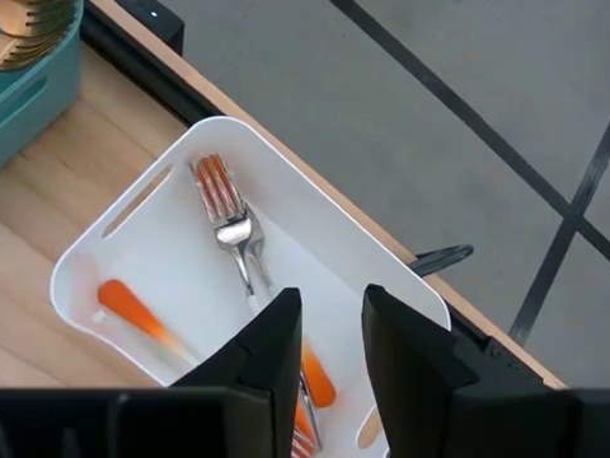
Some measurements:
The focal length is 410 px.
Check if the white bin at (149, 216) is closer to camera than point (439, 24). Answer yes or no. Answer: yes
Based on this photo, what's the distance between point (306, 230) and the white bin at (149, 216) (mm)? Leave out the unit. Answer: 107
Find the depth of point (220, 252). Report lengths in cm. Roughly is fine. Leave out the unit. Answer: 29
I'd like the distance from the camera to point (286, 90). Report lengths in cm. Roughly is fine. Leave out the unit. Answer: 128
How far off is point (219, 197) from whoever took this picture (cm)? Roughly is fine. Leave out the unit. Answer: 27
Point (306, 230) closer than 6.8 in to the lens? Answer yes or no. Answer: no
